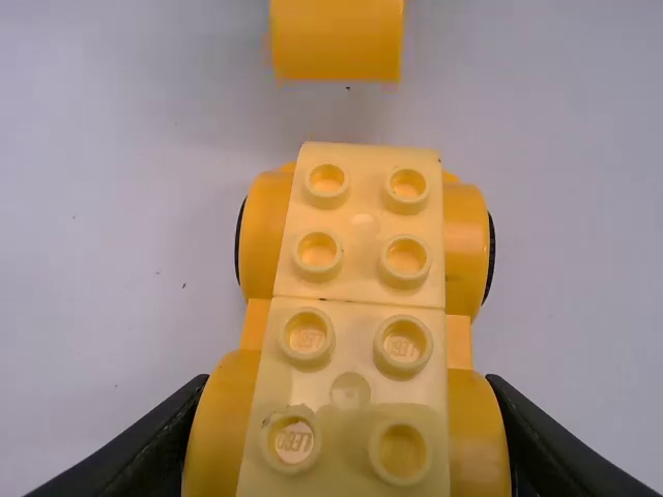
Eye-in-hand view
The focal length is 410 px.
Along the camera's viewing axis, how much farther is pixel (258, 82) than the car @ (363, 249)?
The gap is 7.7 cm.

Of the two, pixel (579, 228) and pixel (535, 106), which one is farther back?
pixel (535, 106)

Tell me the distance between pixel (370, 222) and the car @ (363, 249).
That's roughly 0.6 cm.

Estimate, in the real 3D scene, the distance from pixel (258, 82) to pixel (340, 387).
roughly 12.9 cm

